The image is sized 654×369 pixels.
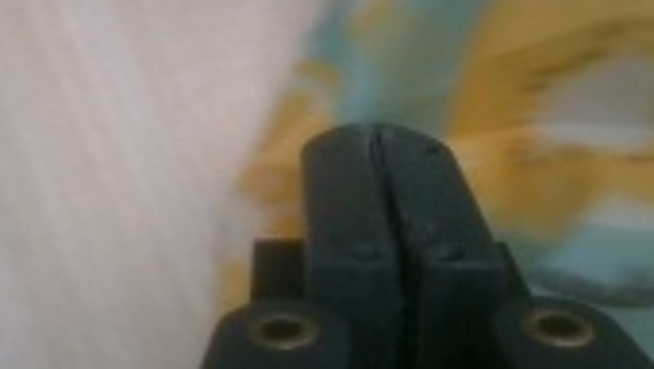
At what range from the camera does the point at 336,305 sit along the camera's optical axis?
78 millimetres

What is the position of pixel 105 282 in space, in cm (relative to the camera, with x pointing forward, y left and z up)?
(11.6, 3.1, -1.4)

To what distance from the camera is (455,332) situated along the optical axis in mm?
79

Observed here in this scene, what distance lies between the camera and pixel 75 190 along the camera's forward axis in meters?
0.119

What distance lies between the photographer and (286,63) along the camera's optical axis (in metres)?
0.129

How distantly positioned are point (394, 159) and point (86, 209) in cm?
4.7

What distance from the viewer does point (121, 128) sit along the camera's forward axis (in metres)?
0.123

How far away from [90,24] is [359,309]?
72mm

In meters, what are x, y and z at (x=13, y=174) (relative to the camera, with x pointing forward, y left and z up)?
(0.119, 0.045, 0.001)

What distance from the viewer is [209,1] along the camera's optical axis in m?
0.130

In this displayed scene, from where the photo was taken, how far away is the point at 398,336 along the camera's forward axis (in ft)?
0.262

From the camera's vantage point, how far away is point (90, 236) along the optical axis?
11.7cm

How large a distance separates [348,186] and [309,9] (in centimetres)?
4.9

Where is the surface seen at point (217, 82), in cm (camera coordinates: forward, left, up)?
(12.6, 1.7, 1.6)

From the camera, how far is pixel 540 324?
7.3cm
